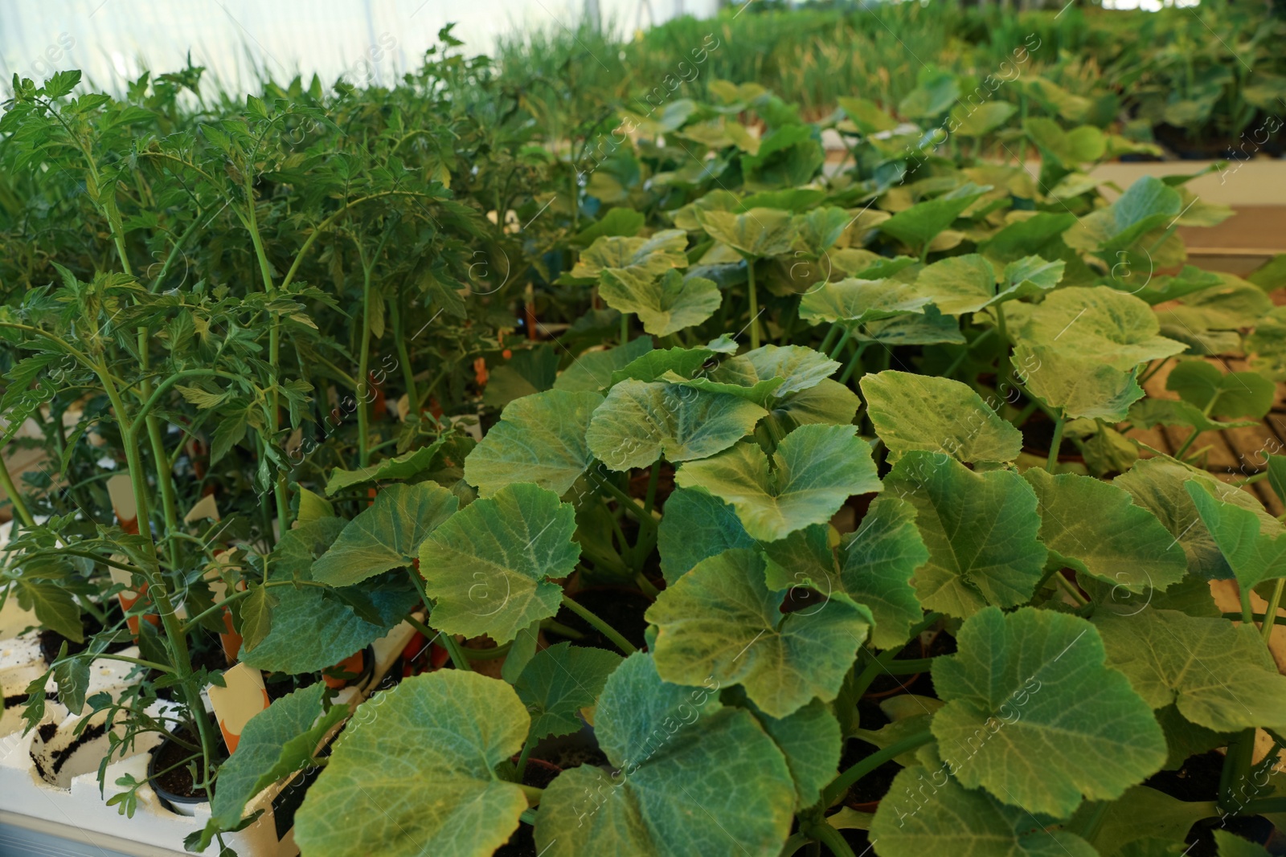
How far is the large round green leaf seen at (1041, 713) from where the picture was taken, in cm?
It's roughly 46.8 centimetres from the lens.

How far is the plastic plant tag seen at (238, 702) from where the picture was taken, in cm?
It's roughly 57.7 centimetres from the lens.

How far is the green stem seen at (872, 765) from where the picture was taken, in cm?
It's roughly 52.2 centimetres from the lens.

